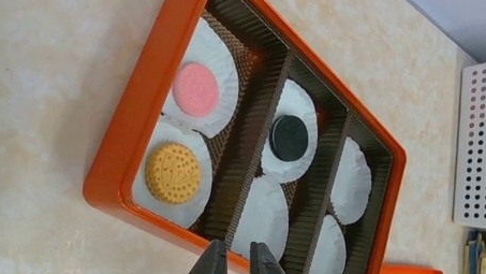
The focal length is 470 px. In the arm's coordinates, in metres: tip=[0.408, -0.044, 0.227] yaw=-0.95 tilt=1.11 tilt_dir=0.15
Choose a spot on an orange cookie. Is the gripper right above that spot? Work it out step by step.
Orange cookie: at (174, 168)
Where the gripper would land: (19, 231)
Gap right in the picture: about 0.110 m
Gap up in the picture: about 0.048 m
Picture right, in the arm's axes = (cos(yaw), sin(yaw)) = (cos(-0.95), sin(-0.95)) = (0.582, -0.813)
Picture up, in the arm's axes = (-sin(yaw), cos(yaw)) = (0.813, 0.582)
Move = gap right * picture right + gap up * picture up = 0.110 * (0.582, -0.813) + 0.048 * (0.813, 0.582) = (0.103, -0.061) m
New position = tip + move = (0.408, -0.044) + (0.103, -0.061) = (0.511, -0.105) m
Distance to move = sqrt(0.103^2 + (-0.061)^2) = 0.120 m
Lined up (within 0.02 m)? 0.120 >= 0.02, so no
